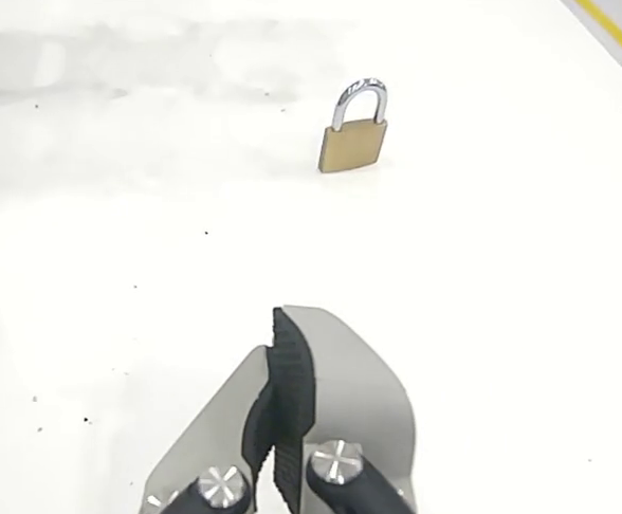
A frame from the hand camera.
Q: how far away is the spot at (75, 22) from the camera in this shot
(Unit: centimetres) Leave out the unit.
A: 48.3
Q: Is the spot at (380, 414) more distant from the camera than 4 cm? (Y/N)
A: Y
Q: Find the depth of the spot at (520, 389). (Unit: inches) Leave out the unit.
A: 10.9
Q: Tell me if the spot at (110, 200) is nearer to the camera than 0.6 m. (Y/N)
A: Y
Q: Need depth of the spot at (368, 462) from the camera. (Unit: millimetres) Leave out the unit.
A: 86
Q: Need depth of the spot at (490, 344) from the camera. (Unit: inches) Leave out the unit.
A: 11.6
